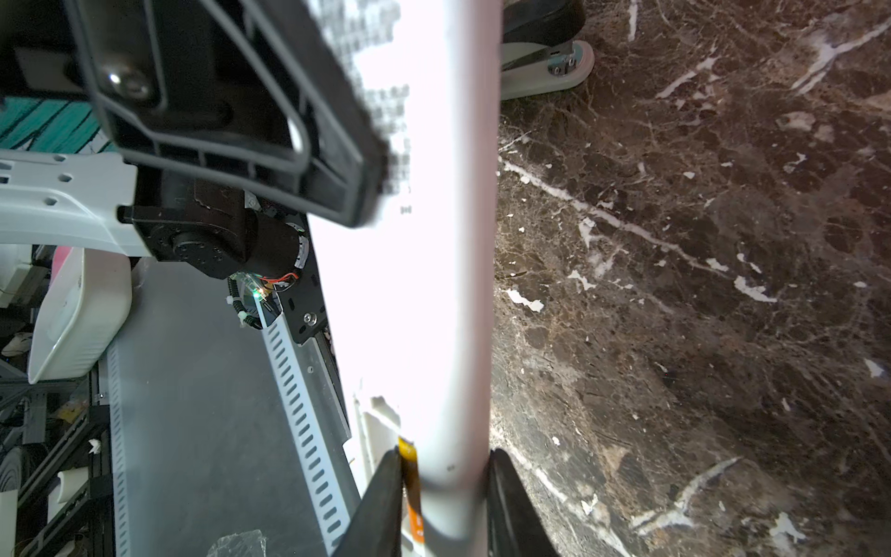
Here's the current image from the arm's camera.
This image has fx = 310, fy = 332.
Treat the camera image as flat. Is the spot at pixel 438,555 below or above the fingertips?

Below

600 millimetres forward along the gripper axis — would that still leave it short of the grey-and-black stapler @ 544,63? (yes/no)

No

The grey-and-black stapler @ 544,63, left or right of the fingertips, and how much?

Right by 0.090 metres

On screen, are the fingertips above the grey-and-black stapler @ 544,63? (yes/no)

No

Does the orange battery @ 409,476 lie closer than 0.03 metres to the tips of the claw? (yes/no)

Yes

